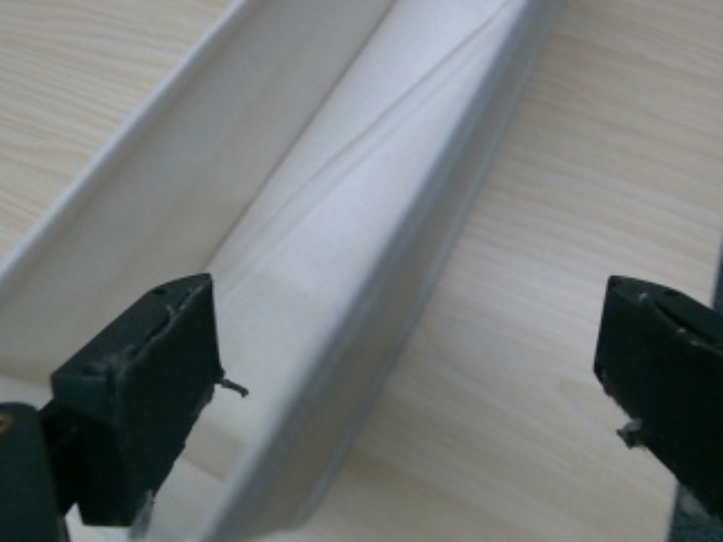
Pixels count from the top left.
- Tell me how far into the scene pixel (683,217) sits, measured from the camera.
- Its depth is about 0.260m.
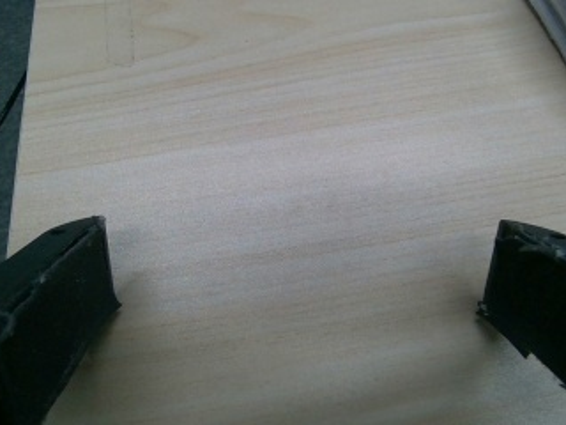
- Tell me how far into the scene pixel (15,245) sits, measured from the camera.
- Its depth is about 0.104m.
